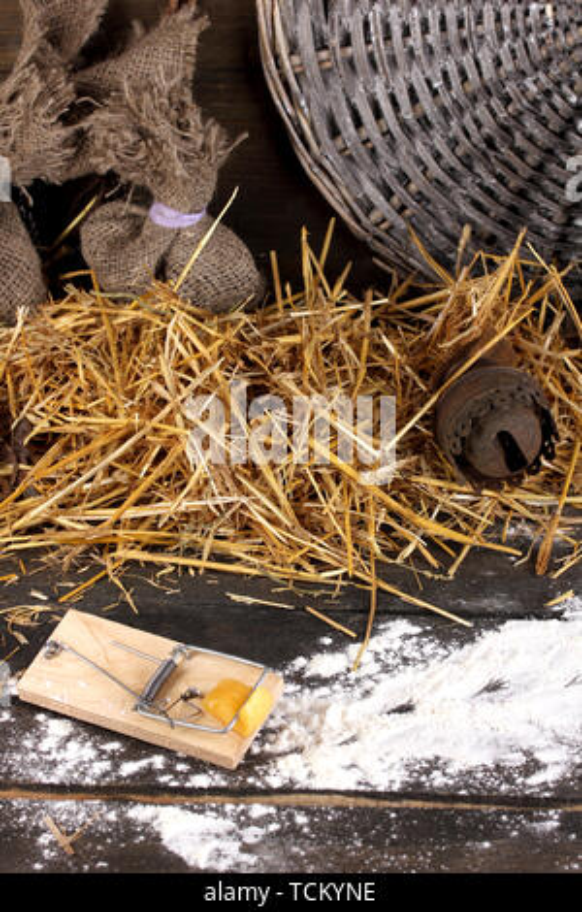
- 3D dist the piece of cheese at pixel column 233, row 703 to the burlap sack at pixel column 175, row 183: 279 millimeters
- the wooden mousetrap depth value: 647 millimeters
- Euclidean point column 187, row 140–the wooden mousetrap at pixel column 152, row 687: 281 millimeters
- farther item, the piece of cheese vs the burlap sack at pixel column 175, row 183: the burlap sack
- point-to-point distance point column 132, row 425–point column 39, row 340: 68 millimeters
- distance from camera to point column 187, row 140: 792 millimeters
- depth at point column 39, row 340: 794 millimeters
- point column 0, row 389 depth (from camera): 792 millimeters
